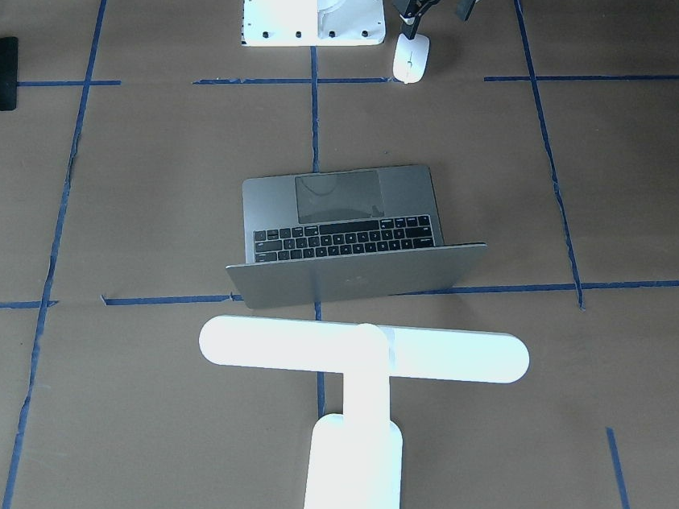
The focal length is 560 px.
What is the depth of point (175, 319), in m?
0.809
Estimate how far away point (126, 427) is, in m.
0.751
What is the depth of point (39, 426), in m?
0.748
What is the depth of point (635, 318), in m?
0.845
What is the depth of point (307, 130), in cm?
95.9
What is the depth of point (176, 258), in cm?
84.9
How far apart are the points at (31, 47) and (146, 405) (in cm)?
68.6
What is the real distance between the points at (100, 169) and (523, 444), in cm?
77.4
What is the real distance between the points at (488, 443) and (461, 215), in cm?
34.6
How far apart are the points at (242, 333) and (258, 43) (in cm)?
69.9
